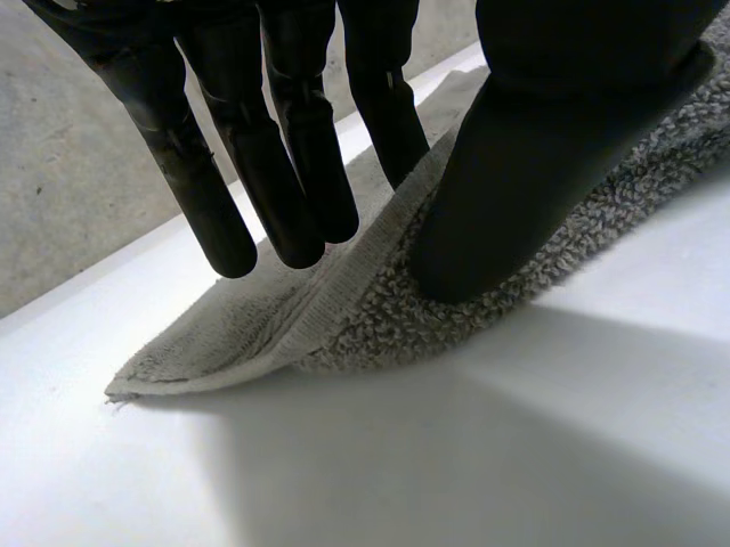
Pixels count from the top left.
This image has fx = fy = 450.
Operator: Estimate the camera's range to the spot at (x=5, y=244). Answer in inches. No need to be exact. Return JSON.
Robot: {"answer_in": 19}
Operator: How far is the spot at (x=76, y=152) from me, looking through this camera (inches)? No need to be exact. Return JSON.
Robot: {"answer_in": 20}
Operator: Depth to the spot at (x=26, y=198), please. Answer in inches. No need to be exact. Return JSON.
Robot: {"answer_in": 19}
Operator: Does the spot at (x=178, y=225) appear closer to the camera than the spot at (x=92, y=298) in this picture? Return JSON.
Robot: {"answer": false}
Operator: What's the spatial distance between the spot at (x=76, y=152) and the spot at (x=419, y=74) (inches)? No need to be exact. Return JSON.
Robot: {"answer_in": 20}
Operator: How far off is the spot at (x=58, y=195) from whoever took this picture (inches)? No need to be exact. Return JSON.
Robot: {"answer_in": 20}
